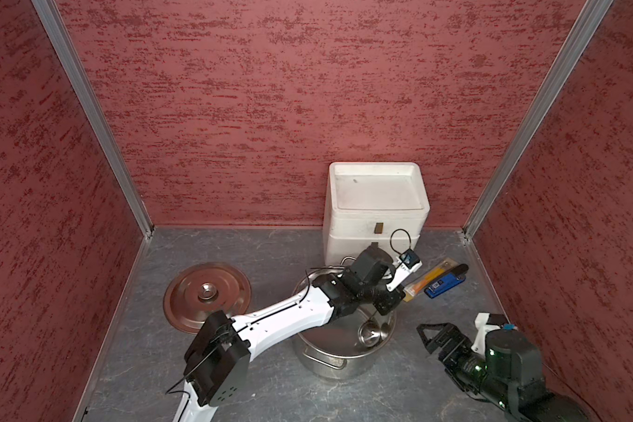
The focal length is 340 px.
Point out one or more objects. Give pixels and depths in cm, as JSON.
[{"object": "blue stapler", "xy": [457, 274], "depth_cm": 106.2}]
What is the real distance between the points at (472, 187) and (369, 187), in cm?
39.5
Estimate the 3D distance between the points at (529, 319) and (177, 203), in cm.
116.9
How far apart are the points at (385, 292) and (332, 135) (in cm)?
51.2
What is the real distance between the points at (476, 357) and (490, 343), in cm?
9.5
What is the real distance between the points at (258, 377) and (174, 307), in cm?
34.4
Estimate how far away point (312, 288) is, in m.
0.608
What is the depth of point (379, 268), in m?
0.633
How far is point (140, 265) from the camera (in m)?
1.182
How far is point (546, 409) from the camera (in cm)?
46.0
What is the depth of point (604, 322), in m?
0.735
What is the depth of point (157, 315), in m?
1.008
